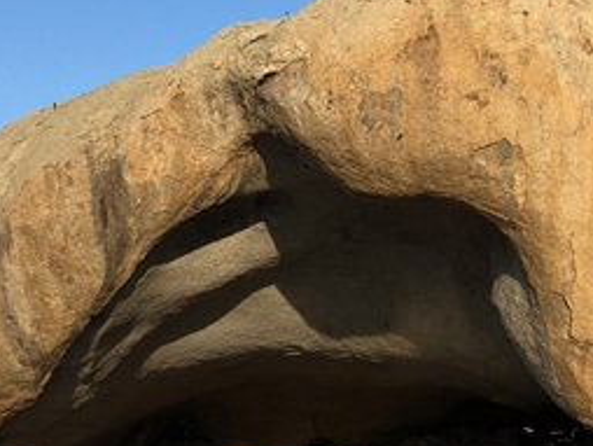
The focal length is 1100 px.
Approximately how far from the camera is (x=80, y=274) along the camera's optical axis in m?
7.84

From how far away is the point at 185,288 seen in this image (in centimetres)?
854

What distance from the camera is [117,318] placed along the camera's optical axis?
846 cm

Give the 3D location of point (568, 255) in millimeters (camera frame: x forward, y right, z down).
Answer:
(6645, 1676, 202)

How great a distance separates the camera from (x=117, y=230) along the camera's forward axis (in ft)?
25.2

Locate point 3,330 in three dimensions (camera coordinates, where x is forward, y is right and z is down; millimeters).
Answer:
(8207, -2110, 777)

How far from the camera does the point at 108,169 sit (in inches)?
301

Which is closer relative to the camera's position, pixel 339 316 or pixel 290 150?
pixel 290 150

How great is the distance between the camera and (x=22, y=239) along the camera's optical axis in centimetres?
794

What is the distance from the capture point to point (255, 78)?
7122 millimetres

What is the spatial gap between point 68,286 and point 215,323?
5.45ft

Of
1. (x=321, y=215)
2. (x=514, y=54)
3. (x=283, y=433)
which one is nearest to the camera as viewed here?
(x=514, y=54)

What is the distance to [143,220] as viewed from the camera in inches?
301

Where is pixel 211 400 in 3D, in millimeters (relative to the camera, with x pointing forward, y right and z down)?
(11027, -832, 1757)

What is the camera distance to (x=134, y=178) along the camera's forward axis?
24.7 ft

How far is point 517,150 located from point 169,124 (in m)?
2.40

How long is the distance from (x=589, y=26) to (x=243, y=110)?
91.9 inches

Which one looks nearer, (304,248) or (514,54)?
(514,54)

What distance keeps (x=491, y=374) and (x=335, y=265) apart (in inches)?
61.4

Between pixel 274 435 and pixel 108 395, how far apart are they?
2343 millimetres

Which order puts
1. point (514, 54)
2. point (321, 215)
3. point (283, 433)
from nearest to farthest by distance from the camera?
1. point (514, 54)
2. point (321, 215)
3. point (283, 433)

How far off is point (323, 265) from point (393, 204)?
117 cm
